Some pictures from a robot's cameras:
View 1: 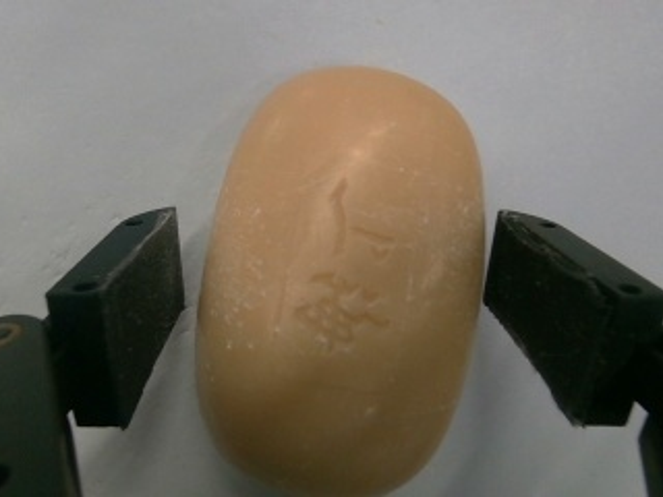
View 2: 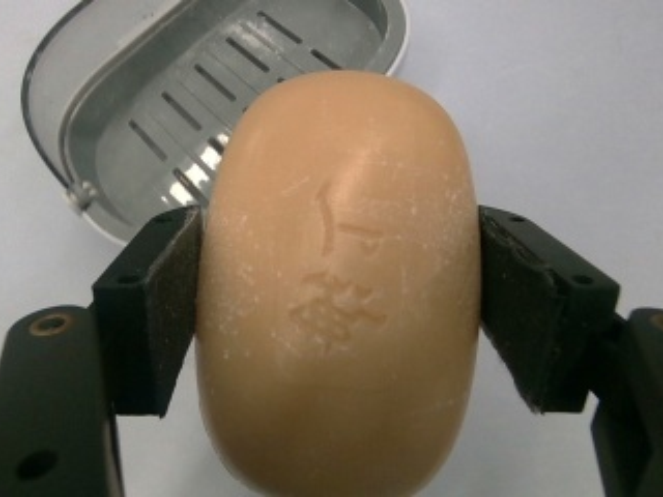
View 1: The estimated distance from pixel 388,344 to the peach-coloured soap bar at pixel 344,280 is 1.4 cm.
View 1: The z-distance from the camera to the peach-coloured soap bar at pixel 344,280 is 8.0 cm.
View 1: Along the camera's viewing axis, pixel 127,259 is 7.5 cm out.
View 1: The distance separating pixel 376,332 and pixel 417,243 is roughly 1.8 cm.
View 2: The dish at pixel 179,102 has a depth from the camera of 16.5 cm.
